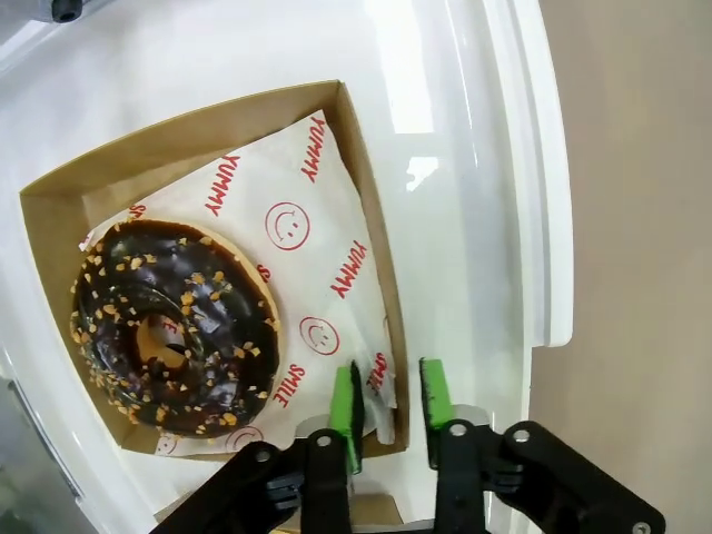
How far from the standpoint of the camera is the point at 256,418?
0.164 meters

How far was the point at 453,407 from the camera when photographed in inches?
4.58

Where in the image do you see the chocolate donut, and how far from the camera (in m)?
(168, 318), 0.146 m

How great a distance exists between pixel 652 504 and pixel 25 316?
1.422 ft

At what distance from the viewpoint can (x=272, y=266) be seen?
154 mm

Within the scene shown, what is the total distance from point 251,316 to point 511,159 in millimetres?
103

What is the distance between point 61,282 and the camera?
0.145 meters

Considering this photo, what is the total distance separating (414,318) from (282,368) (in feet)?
0.192

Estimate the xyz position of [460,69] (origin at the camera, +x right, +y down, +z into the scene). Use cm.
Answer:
(3.7, -7.2, 12.7)

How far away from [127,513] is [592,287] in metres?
0.325

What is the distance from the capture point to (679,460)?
7.24 inches

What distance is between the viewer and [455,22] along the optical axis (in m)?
0.120

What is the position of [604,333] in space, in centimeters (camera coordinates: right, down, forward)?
(11.5, 2.8, 16.0)

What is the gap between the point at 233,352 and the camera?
134 mm

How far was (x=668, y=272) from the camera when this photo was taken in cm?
14.9

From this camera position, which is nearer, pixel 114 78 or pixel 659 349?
pixel 114 78

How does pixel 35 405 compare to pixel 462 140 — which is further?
pixel 35 405

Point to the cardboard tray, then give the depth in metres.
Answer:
(363, 188), 0.137 metres
